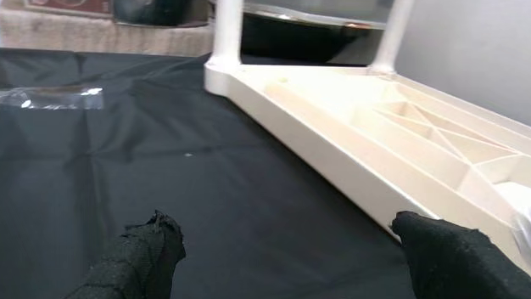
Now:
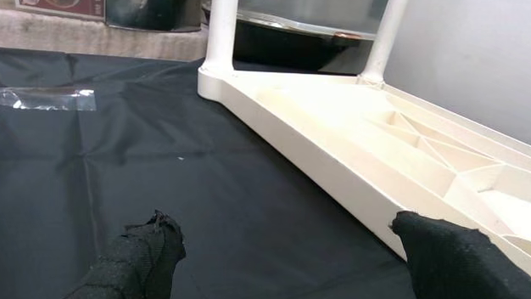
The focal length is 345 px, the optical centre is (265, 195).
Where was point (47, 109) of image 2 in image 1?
[56, 108]
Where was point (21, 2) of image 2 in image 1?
[30, 2]
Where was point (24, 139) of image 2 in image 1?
[33, 139]
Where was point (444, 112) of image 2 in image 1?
[458, 102]
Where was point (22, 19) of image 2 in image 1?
[31, 19]
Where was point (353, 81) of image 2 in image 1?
[363, 72]
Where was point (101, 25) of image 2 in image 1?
[109, 22]
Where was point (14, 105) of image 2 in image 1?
[23, 105]
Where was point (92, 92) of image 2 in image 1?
[100, 90]
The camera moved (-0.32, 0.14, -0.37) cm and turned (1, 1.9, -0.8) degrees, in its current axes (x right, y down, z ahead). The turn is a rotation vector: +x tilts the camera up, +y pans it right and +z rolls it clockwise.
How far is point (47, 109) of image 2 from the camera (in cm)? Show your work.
In image 1: (56, 108)
Lens distortion: small
Corrected for the turn = (56, 108) rotated by (-1, -1.9, 0.8) degrees = (42, 110)
Parallax in x = 42 − 47 = -5 px, too small to triangulate
Estimated depth ≈ 35.7 cm
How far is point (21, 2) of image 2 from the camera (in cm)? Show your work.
In image 1: (30, 2)
Lens distortion: small
Corrected for the turn = (30, 2) rotated by (-1, -1.9, 0.8) degrees = (18, 2)
Parallax in x = 18 − 21 = -3 px, too small to triangulate
Estimated depth ≈ 76.4 cm
